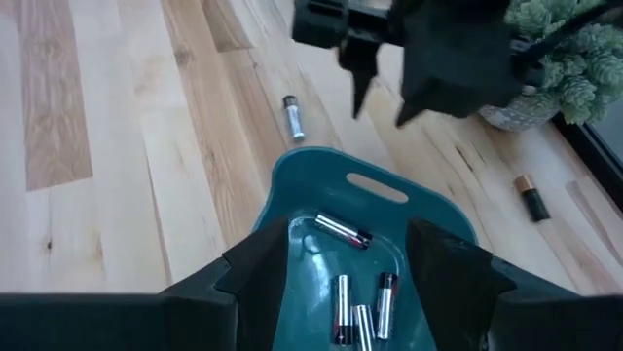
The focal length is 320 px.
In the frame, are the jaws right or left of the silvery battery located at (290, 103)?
right
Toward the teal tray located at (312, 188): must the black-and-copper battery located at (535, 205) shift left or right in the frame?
left
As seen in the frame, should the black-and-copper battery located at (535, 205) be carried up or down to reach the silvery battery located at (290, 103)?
up
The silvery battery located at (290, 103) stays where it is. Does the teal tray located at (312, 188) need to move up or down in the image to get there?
up
